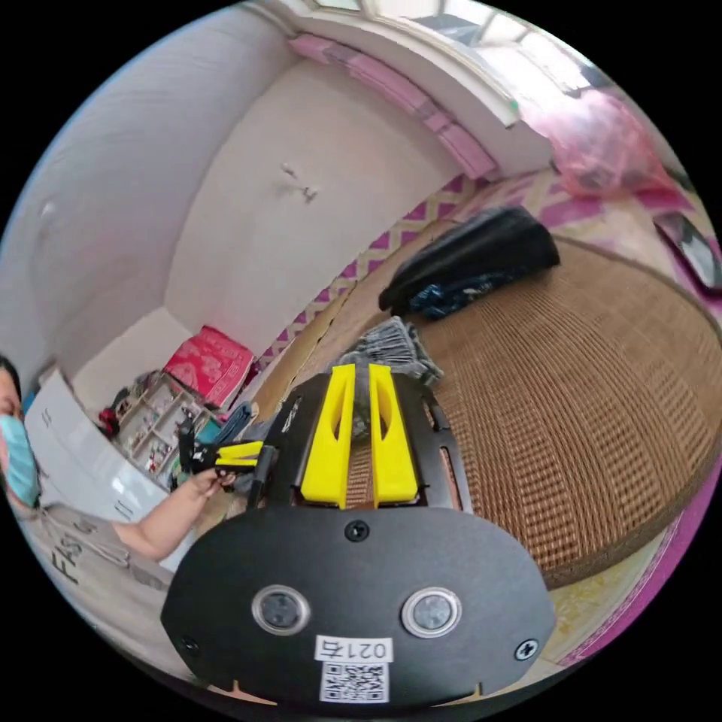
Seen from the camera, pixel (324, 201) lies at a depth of four feet.
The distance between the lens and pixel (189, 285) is six feet.
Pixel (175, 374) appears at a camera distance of six feet.
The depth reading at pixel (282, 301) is seven feet.
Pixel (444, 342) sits one foot from the camera.
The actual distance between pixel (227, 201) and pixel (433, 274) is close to seven feet.
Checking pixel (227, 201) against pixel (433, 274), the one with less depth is pixel (433, 274).
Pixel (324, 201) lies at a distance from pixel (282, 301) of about three feet.
